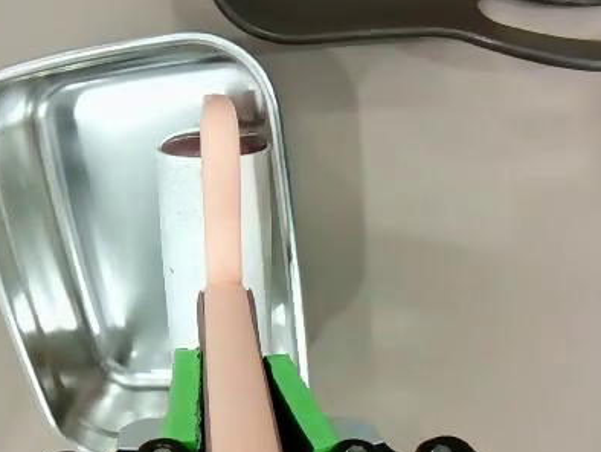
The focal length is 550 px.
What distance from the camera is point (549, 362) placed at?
268 mm

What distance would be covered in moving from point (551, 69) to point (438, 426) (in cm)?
19.3

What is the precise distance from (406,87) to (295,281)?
94 mm

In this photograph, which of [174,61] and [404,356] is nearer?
[174,61]

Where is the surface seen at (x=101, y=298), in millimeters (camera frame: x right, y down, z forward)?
(-102, 37, 270)

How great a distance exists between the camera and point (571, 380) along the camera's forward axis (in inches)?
10.67

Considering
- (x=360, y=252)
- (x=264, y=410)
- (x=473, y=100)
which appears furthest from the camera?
(x=360, y=252)

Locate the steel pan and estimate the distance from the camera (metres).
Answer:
[22,226], 0.225 metres

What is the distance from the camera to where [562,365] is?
0.268 m

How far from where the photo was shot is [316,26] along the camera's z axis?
19.5cm

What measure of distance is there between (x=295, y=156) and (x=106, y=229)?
9.8 cm

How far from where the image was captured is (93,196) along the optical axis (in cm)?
25.0

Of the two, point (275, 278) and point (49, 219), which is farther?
point (49, 219)

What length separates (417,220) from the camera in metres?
0.245

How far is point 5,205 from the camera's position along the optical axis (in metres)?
0.212

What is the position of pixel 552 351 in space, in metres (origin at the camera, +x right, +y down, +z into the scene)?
(0.134, 0.064, 0.265)

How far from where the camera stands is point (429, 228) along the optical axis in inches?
9.70

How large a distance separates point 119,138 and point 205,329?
0.129 meters
